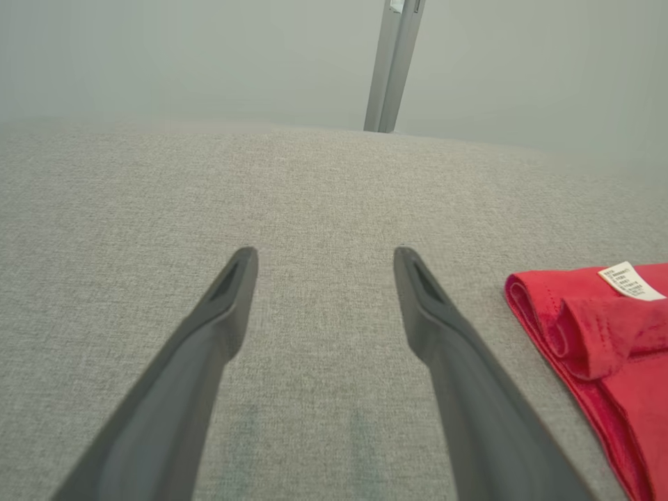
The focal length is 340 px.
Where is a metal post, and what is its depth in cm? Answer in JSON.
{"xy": [392, 66], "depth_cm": 66.4}
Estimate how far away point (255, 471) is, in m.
0.134
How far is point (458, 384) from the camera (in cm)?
6.8
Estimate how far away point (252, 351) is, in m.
0.169
